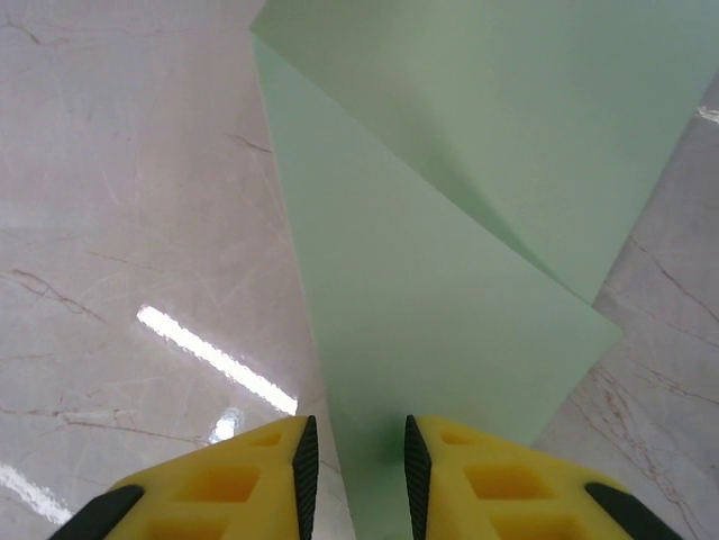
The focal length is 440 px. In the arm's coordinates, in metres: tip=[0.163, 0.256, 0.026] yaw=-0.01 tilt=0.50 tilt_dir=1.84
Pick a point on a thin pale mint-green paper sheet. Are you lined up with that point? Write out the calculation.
Thin pale mint-green paper sheet: at (435, 321)
Where the gripper would land: (371, 412)
Gap right in the picture: about 0.016 m
Gap up in the picture: about 0.023 m
Picture right, in the arm's axes = (cos(yaw), sin(yaw)) = (cos(-0.01), sin(-0.01)) = (1.000, -0.010)
Picture up, in the arm's axes = (-sin(yaw), cos(yaw)) = (0.010, 1.000)
Move = gap right * picture right + gap up * picture up = 0.016 * (1.000, -0.010) + 0.023 * (0.010, 1.000) = (0.016, 0.023) m
New position = tip + move = (0.163, 0.256) + (0.016, 0.023) = (0.179, 0.279) m
Distance to move = sqrt(0.016^2 + 0.023^2) = 0.028 m
Lined up (within 0.02 m)? 0.028 >= 0.02, so no
